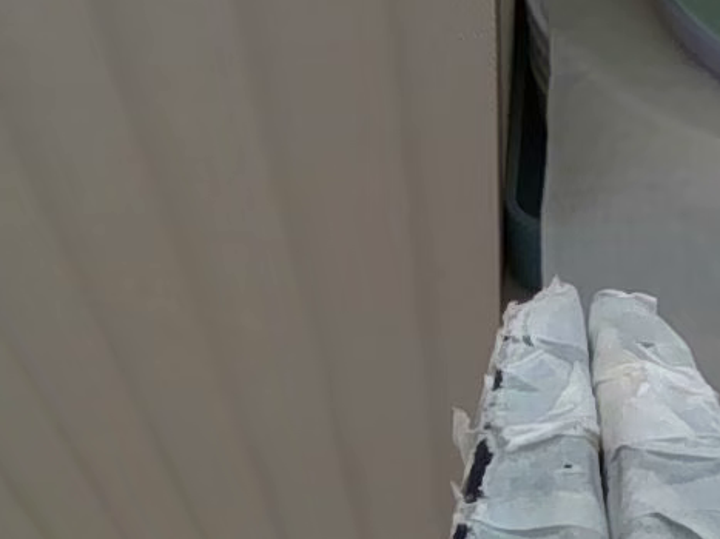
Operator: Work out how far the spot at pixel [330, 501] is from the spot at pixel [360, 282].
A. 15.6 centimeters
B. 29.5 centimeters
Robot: A
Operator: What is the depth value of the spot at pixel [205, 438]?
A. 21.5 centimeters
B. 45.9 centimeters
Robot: B
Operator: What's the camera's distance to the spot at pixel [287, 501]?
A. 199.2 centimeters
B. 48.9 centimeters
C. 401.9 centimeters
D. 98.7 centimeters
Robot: B
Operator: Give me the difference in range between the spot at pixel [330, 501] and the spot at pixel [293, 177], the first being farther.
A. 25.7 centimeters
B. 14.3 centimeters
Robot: B
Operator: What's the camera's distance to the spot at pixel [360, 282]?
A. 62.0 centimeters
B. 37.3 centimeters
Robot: B
